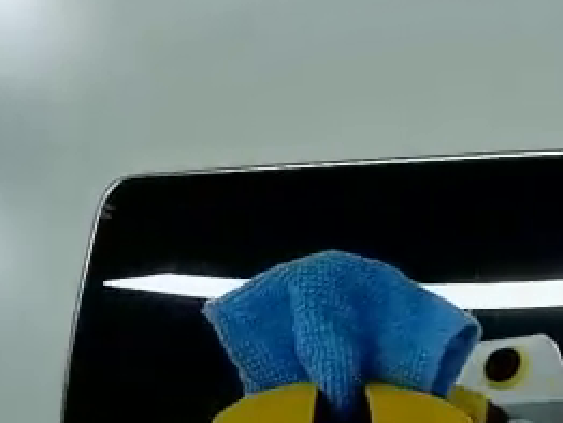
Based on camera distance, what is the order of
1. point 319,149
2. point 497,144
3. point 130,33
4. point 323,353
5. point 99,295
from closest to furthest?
point 323,353, point 497,144, point 319,149, point 99,295, point 130,33

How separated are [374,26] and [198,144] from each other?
96 mm

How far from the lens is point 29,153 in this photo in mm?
280

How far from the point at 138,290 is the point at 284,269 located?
9.1cm

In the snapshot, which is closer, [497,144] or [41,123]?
[497,144]

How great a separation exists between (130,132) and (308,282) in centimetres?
15.7

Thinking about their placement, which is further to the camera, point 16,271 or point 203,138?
point 16,271

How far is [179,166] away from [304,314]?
0.11 m

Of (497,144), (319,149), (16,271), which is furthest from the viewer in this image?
(16,271)

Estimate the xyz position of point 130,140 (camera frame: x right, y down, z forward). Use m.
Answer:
(-0.081, -0.037, 0.230)

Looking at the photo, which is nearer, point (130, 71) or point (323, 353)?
point (323, 353)

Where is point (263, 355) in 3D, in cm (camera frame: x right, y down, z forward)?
(-0.5, 3.9, 11.8)

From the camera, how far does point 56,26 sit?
0.34 meters

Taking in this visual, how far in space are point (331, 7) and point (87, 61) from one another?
184 millimetres

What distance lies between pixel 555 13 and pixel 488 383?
14.7 centimetres

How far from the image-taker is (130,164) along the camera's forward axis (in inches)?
8.77

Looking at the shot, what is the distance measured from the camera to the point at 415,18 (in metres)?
0.18

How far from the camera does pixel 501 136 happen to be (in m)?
0.14

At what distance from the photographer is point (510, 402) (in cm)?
10.6

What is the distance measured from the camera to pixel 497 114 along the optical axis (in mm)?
147

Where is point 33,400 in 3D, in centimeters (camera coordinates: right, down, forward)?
(-13.5, 10.3, 20.3)

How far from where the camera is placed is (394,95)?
0.17 meters

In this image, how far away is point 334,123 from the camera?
176 millimetres
